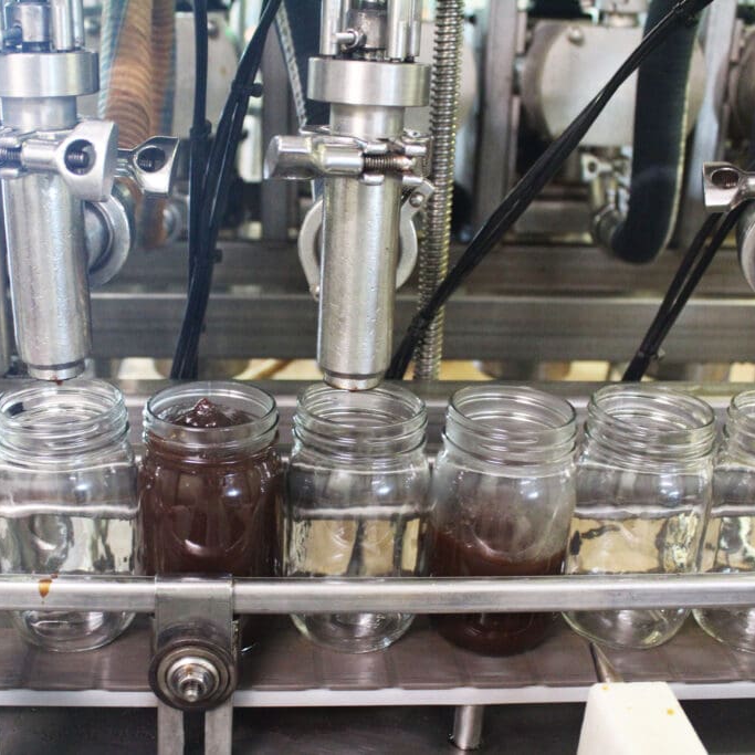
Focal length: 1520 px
- how long is the jar filled with dark brown sauce at <209, 482> actually, not in the image
(in m)
- 0.144 m.
- how long is the metal pipe at <359, 262> actually, not in the image
(in m)
- 0.145 m.
- For a two-finger grasp, how wide is the metal pipe at <359, 262>, in m?
- 0.039 m.
- Measure the width of the jar filled with dark brown sauce at <209, 482> from the image. (in m)
- 0.078 m.
- Can you measure the metal clamp at <76, 156> to the jar threaded neck at <59, 421>, in m?
- 0.176 m.
